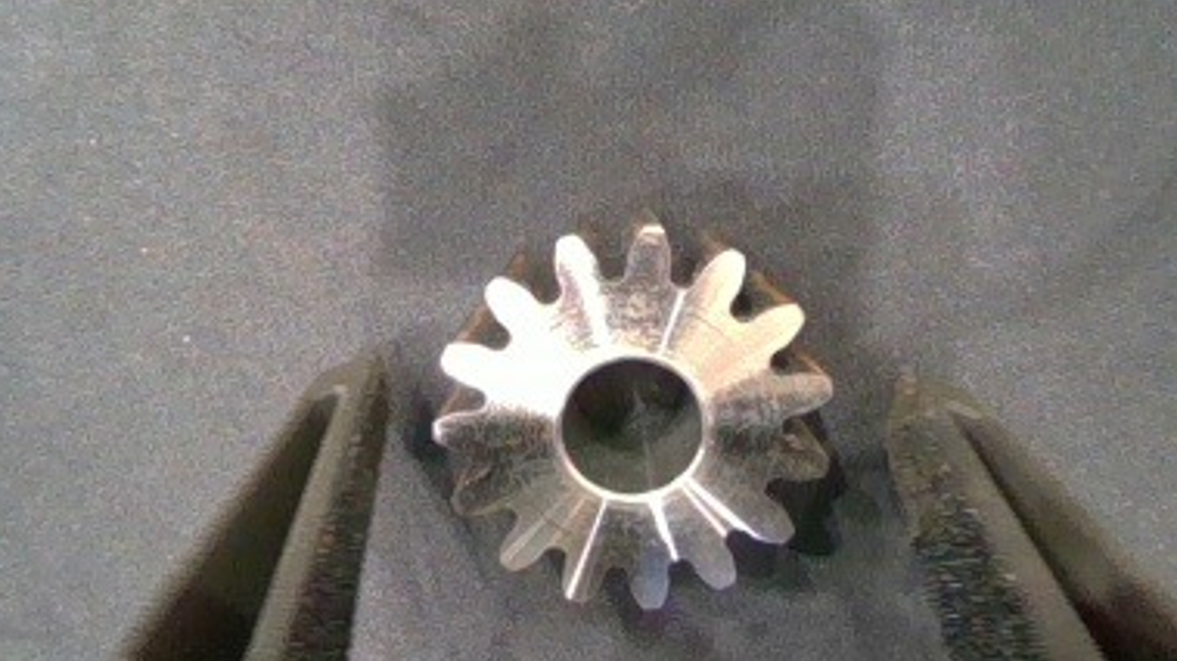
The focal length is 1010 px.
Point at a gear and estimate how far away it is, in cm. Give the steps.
Position in the image: (631, 436)
Edges: (459, 464), (815, 363)
Size in the image = √((815 − 459)² + (464 − 363)²) = 370 px
True size ≈ 4.2 cm
Distance from the camera = focal length × true size / size in the image = 1010 × 4.2 / 370 = 11.5 cm
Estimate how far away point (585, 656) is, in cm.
14.6
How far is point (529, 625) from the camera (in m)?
0.145
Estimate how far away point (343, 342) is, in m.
0.134
